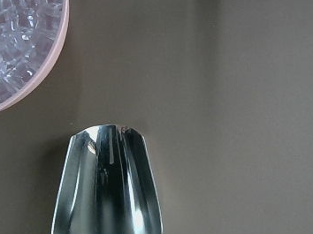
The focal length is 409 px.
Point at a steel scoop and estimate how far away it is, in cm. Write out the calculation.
Position in the image: (106, 212)
Edges: (53, 216), (162, 225)
Apparent size = sqrt((162 - 53)**2 + (225 - 216)**2) = 109 px
Real size ~ 9.7 cm
Distance = focal length * real size / apparent size = 409 * 9.7 / 109 = 36.4 cm
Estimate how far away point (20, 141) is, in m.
0.404
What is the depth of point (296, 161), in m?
0.395
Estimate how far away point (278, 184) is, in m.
0.394
